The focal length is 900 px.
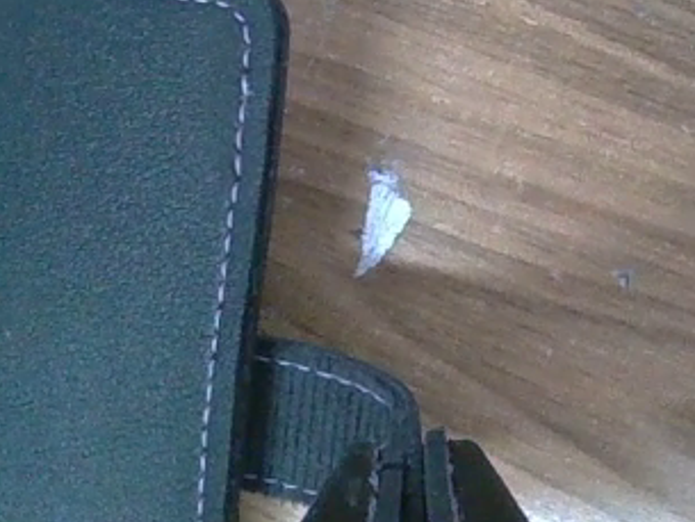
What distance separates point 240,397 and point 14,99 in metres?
0.049

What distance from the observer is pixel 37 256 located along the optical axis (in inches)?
4.79

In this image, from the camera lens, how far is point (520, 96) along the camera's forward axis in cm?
11.4

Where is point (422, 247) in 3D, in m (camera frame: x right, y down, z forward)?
(0.010, -0.002, 0.120)

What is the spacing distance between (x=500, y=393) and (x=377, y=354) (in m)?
0.018

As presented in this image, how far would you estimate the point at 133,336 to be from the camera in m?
0.120

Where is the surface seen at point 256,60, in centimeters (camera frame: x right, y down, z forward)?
(-1.1, -2.5, 11.2)

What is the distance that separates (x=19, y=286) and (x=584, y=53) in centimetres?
8.1

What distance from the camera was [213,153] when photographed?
114 millimetres

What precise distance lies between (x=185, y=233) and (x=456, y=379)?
41mm

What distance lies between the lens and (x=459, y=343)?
0.121 m

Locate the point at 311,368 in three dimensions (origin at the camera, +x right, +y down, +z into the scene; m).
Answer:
(-0.005, 0.014, 0.121)

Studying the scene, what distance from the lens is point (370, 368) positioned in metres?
0.122

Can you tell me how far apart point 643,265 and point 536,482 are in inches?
1.30

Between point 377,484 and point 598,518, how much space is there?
1.95 inches

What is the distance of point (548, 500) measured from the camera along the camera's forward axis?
122mm

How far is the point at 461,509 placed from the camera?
0.078m

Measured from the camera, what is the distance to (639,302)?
114 mm
